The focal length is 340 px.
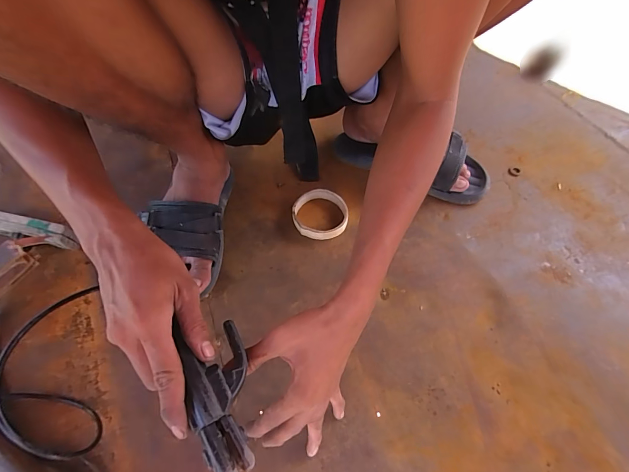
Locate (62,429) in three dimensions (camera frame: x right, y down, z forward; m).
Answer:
(-0.286, 0.219, 0.390)

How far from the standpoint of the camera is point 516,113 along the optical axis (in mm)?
674

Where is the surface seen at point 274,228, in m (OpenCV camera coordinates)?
(-0.065, -0.013, 0.541)

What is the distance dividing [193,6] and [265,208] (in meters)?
0.318

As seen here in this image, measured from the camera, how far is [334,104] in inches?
18.34

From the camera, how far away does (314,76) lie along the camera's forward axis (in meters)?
0.431

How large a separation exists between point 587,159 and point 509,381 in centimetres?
45.0

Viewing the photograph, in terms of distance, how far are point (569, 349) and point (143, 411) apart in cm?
52.6

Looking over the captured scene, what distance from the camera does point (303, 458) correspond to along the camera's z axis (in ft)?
1.227

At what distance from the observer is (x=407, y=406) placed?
0.398m

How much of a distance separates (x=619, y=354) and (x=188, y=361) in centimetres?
51.1

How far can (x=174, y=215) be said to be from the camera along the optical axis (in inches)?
18.12

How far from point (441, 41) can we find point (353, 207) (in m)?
0.303

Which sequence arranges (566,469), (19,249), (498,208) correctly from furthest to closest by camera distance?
(498,208)
(19,249)
(566,469)

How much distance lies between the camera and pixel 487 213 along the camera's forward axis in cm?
54.5

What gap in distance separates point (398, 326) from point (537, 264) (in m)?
0.236

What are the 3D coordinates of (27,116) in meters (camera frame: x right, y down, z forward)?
(-0.254, -0.106, 0.300)

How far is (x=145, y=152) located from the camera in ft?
2.003

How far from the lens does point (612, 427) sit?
1.259 ft

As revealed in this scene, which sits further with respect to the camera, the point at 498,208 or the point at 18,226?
the point at 498,208

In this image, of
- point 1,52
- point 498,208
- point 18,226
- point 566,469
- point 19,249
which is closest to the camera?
point 1,52

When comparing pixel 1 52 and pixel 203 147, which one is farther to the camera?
pixel 203 147
